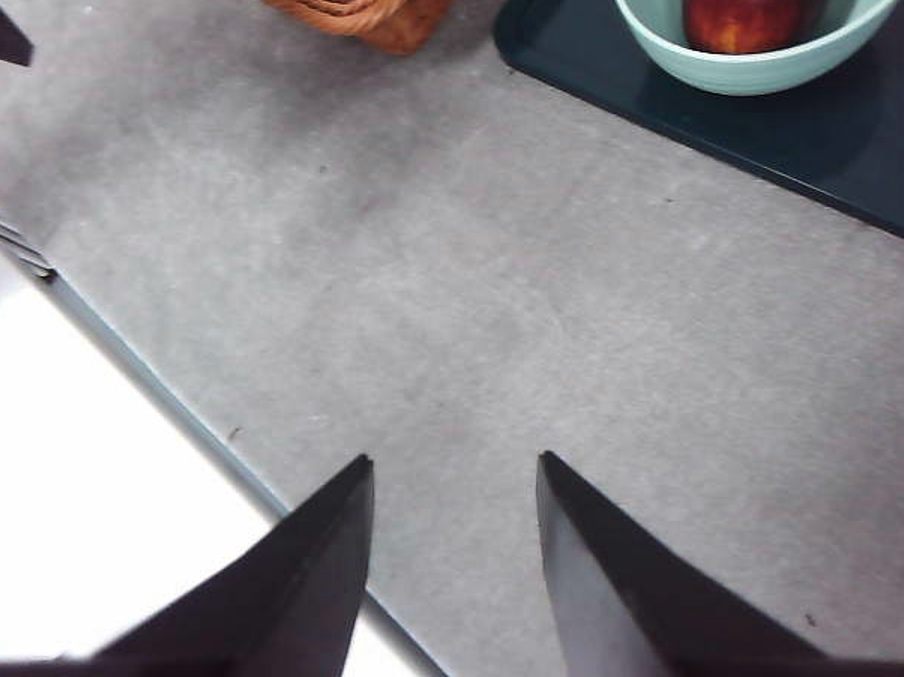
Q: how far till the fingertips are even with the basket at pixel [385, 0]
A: 26.3 centimetres
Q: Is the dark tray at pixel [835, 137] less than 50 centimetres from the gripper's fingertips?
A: yes
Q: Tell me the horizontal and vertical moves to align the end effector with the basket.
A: 3.3 centimetres to the left and 9.5 centimetres up
